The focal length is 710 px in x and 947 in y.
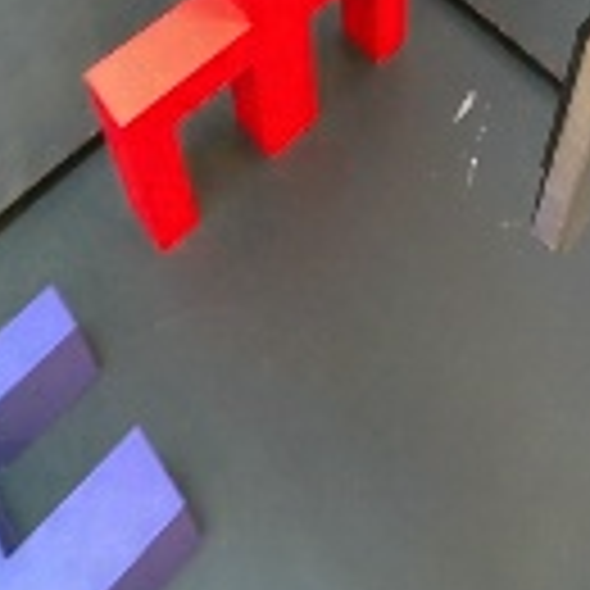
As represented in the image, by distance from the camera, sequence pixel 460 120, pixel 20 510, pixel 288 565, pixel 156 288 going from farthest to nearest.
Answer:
pixel 460 120
pixel 156 288
pixel 20 510
pixel 288 565

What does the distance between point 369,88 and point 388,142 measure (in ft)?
0.096

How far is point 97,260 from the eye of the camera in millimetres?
337

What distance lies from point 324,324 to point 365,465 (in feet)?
0.165

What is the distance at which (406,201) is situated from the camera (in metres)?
0.333

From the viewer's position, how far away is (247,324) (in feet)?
1.035

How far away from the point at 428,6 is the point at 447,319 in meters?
0.150

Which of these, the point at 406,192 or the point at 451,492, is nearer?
the point at 451,492

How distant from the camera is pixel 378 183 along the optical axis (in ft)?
1.109

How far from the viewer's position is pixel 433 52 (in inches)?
14.54

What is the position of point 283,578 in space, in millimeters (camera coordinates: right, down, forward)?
(-3, 77, 272)

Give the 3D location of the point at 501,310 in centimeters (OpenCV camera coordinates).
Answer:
(9.0, 0.5, 30.5)

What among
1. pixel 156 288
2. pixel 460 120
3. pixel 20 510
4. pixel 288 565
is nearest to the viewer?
pixel 288 565

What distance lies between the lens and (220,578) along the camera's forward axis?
0.901ft

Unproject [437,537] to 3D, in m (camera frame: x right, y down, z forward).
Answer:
(0.054, 0.068, 0.271)

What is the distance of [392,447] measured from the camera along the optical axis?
28.7 centimetres

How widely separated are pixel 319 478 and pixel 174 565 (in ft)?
0.191

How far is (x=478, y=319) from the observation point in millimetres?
305

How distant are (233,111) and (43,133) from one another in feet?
0.301

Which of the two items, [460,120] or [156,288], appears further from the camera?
[460,120]

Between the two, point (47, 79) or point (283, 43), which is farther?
point (47, 79)

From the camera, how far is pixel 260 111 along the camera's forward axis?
0.329 m

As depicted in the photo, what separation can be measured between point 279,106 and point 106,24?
0.313 feet
